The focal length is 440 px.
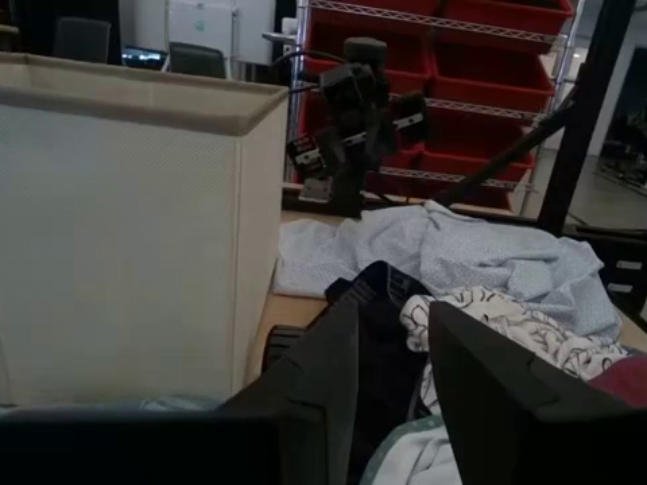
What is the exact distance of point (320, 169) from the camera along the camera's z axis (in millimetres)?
583

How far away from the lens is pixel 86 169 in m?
0.22

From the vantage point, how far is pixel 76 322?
25.8cm

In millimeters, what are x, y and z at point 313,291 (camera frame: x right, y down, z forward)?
(-10, 53, 473)

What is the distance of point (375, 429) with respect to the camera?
25.7 cm

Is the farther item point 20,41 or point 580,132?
point 20,41

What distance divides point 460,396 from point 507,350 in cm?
1.4

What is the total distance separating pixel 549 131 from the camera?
0.72m

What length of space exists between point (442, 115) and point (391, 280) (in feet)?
6.27

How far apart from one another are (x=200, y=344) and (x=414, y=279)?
24.3cm

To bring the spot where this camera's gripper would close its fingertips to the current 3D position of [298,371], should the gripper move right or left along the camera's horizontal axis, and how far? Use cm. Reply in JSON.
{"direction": "left", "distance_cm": 2.3}

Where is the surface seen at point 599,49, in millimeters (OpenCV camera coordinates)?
(437, -307, 656)

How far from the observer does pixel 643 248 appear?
737 mm

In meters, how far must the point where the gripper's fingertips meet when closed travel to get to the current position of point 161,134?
0.16

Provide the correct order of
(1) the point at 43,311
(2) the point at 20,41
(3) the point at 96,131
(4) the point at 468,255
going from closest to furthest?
(3) the point at 96,131 → (1) the point at 43,311 → (4) the point at 468,255 → (2) the point at 20,41

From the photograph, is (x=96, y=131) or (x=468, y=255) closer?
(x=96, y=131)

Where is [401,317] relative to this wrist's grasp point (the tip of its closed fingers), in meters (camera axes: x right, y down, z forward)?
(0.043, 0.039, 0.232)

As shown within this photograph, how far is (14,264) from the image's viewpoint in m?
0.24

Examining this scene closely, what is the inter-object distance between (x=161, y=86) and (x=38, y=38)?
13.228 feet

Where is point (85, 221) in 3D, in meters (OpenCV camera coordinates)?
(-0.121, -0.011, 0.232)

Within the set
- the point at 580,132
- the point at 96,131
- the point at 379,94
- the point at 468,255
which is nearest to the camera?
the point at 96,131

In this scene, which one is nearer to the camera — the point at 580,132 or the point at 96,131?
the point at 96,131

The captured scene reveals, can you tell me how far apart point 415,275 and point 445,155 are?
5.647ft

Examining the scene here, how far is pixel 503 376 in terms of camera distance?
0.215ft

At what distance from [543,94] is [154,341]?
214.6cm

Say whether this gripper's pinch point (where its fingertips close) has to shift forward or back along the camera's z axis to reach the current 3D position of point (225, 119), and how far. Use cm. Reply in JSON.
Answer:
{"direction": "forward", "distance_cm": 10.7}

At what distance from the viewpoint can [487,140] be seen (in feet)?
7.04
